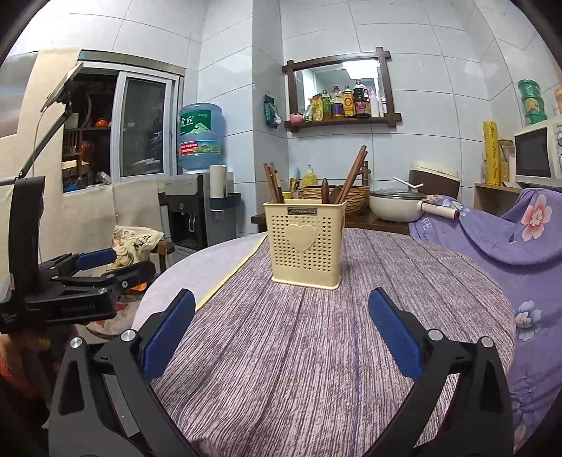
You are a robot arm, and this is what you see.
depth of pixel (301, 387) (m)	0.176
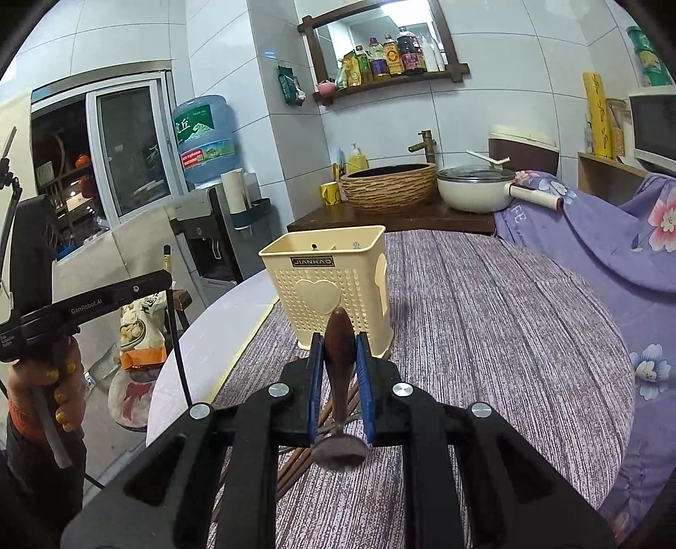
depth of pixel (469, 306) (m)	0.366
